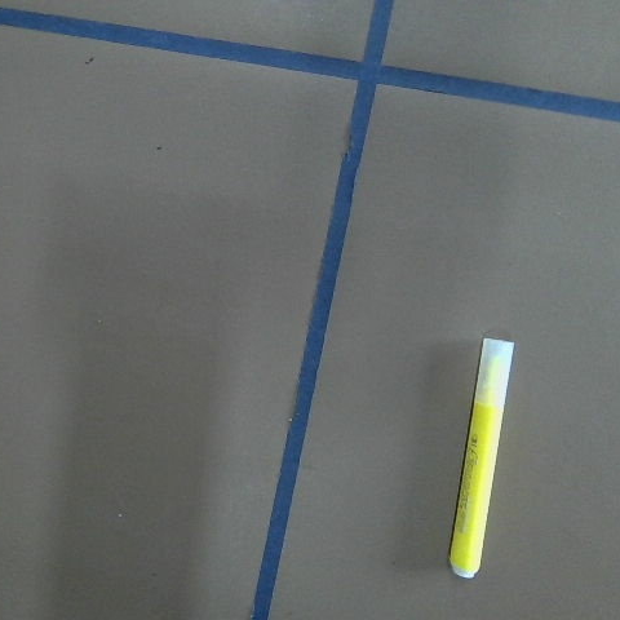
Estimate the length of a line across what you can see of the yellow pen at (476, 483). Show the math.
Actual size ≈ 13.4 cm
Opposite edges: (462, 576), (498, 340)
Size in the image = sqrt((498 - 462)^2 + (576 - 340)^2) = 239 px
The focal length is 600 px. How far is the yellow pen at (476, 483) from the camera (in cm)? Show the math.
Distance = focal length * actual size / size in the image = 600 * 13.4 / 239 = 33.6 cm
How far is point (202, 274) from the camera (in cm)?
34.6
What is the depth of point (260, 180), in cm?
34.1
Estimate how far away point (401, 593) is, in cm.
34.3
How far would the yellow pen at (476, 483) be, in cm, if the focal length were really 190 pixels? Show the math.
Distance = focal length * actual size / size in the image = 190 * 13.4 / 239 = 10.7 cm
